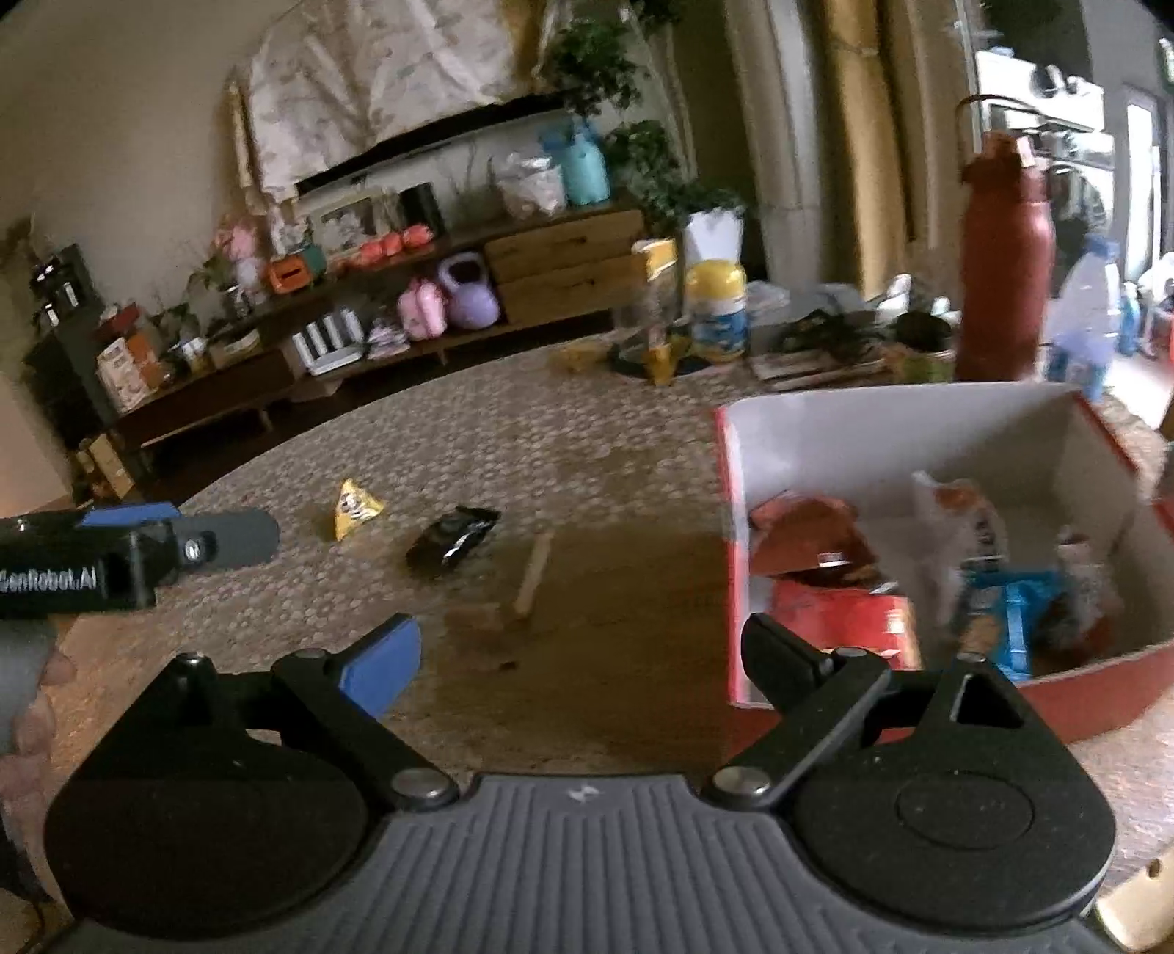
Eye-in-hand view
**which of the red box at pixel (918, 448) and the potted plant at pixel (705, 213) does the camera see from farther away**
My answer is the potted plant.

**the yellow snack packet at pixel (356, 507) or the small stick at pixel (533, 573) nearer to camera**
the small stick

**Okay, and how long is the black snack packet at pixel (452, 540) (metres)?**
close to 0.082 m

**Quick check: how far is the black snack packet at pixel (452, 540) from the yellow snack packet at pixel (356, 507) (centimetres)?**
The distance is about 14.2 cm.

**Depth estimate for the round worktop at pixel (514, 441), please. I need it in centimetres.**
I'd say 55.9 cm.

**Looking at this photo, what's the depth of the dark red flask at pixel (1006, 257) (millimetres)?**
The dark red flask at pixel (1006, 257) sits about 353 mm away.

